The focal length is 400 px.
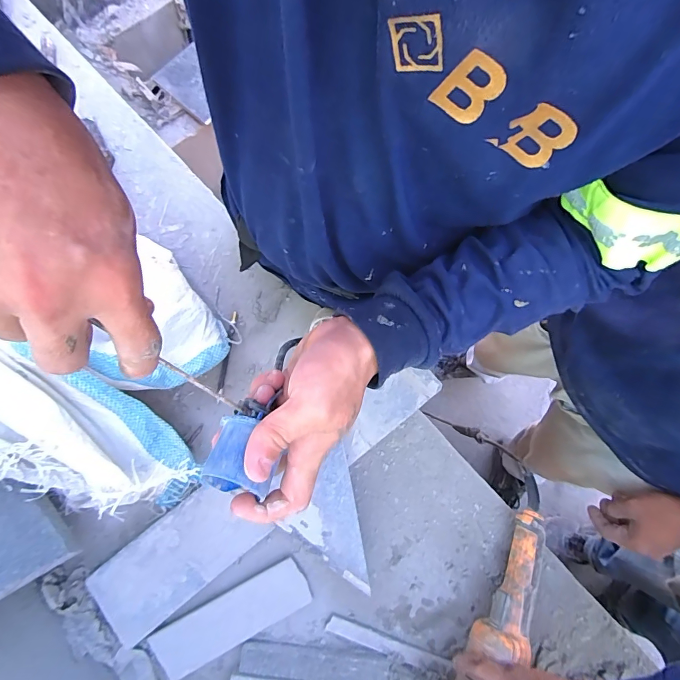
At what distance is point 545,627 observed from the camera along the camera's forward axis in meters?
0.462

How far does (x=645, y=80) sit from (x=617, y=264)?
5.89 inches

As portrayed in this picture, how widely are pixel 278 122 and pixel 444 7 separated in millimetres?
123

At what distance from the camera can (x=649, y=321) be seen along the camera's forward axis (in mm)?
371

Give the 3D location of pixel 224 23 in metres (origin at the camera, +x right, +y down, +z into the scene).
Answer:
(-0.062, -0.170, 0.216)

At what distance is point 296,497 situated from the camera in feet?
0.827

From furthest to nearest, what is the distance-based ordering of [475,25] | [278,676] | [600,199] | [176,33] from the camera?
1. [176,33]
2. [278,676]
3. [600,199]
4. [475,25]

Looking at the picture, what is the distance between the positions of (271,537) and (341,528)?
90 mm

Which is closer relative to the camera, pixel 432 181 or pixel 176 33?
pixel 432 181

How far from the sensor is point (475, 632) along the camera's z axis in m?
0.426

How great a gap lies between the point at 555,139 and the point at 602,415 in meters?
0.388

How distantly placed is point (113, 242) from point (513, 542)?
0.503 m

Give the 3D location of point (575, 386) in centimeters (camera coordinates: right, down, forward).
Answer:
(28.7, 5.7, 48.1)

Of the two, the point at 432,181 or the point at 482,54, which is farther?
the point at 432,181

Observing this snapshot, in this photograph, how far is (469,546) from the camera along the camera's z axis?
485mm

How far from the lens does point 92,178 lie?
15.5cm

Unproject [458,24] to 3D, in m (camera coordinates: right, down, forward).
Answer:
(0.046, -0.123, 0.156)

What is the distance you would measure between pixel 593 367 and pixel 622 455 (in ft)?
0.440

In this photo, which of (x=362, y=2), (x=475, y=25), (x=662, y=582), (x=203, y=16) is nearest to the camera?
(x=475, y=25)

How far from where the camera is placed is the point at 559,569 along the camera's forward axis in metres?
0.481

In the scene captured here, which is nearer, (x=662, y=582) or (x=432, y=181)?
(x=432, y=181)

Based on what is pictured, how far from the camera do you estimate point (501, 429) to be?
1207 mm

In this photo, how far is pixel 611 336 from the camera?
405mm
